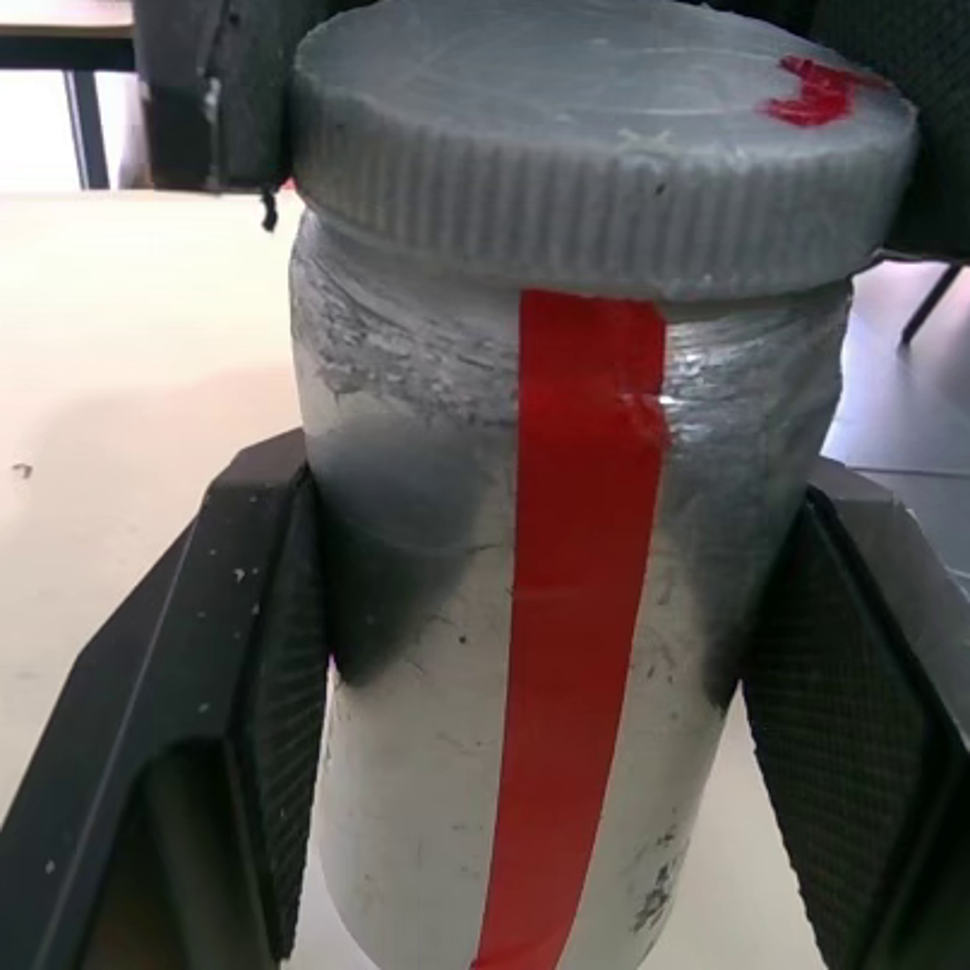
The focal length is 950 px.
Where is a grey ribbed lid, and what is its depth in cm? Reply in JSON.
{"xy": [553, 140], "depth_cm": 5.7}
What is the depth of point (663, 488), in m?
0.064
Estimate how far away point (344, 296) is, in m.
0.066
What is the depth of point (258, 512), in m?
0.074
